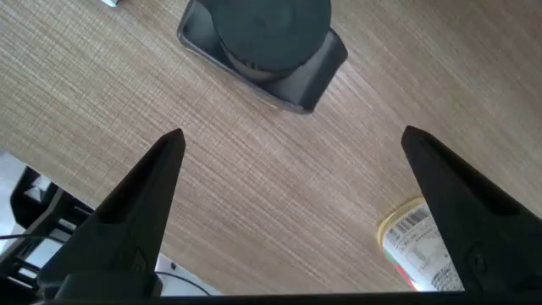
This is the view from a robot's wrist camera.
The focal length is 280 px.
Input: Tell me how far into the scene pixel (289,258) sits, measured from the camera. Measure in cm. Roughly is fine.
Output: Measured from the camera, pixel (289,258) is 23 centimetres away.
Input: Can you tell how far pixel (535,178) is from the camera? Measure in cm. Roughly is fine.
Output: Pixel (535,178) appears at a camera distance of 24 centimetres.
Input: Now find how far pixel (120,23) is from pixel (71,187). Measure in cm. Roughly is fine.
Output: A straight line from pixel (71,187) to pixel (120,23) would be 12 centimetres long.
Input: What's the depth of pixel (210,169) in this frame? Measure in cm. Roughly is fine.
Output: In this image, the depth of pixel (210,169) is roughly 21 centimetres.
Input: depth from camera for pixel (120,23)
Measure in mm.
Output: The z-distance from the camera to pixel (120,23) is 185 millimetres.
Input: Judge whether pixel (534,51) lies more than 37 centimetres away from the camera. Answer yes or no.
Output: no
